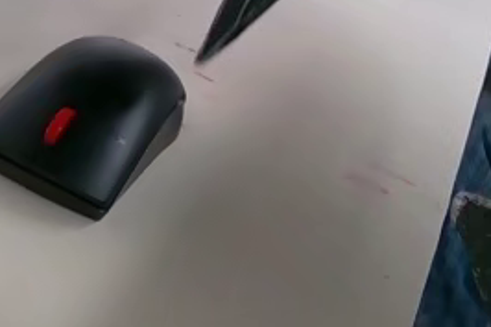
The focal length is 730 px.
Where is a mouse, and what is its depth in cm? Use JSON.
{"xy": [80, 126], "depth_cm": 26.5}
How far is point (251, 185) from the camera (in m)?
0.308
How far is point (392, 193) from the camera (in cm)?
33.8
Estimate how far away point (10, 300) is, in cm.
21.8
